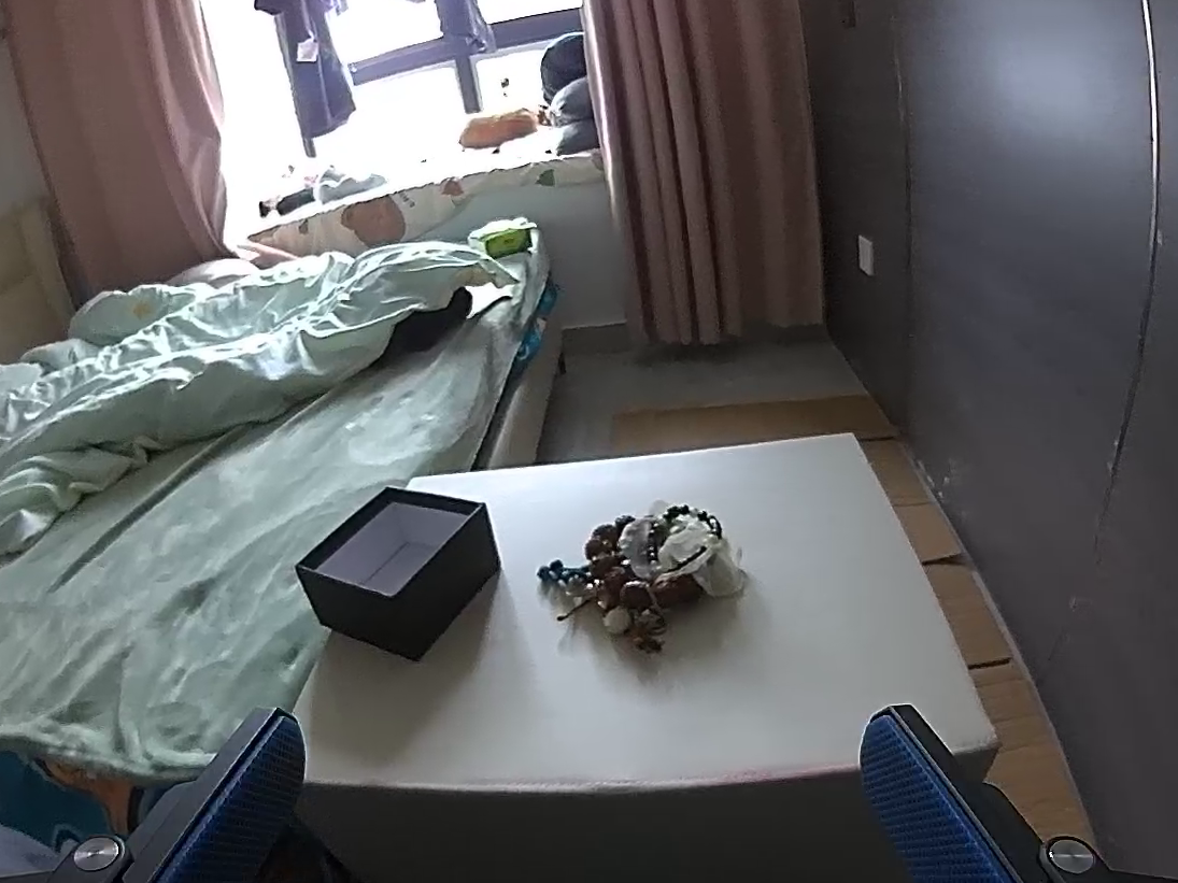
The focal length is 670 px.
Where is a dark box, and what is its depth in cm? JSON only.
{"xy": [398, 546], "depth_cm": 49.8}
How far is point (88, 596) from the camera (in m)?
0.58
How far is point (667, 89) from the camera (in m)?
1.46
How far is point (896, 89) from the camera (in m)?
0.97
